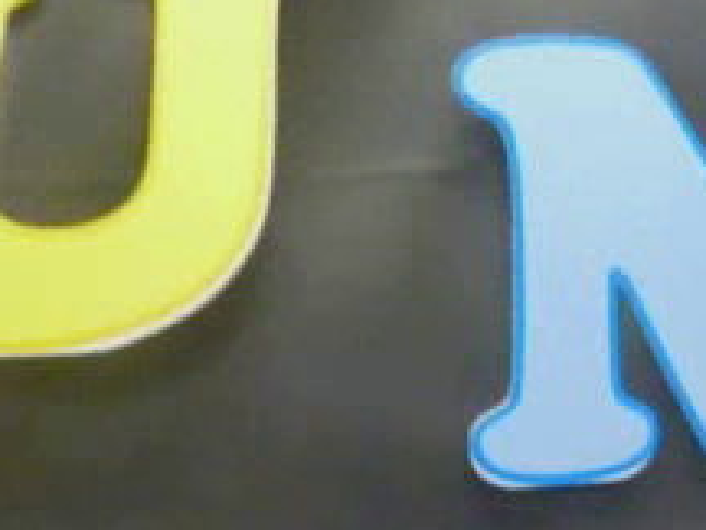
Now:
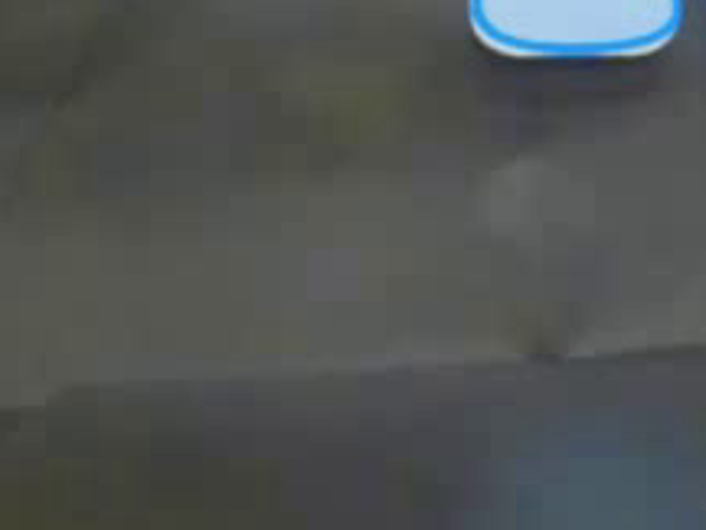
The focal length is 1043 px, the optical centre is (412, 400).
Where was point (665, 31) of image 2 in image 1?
[643, 456]
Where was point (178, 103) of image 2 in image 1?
[213, 520]
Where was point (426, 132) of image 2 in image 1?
out of view
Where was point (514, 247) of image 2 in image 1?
out of view
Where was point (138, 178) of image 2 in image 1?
out of view
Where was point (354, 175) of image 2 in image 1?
out of view
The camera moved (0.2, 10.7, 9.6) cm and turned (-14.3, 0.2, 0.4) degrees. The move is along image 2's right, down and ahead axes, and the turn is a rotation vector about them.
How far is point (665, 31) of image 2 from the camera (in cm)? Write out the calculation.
Same point in image 1: (643, 456)
Lens distortion: too large to triangulate
Estimated depth ~ 53.5 cm
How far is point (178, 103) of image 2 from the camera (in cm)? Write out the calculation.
Same point in image 1: (213, 520)
Lens distortion: too large to triangulate
Estimated depth ~ 52.6 cm
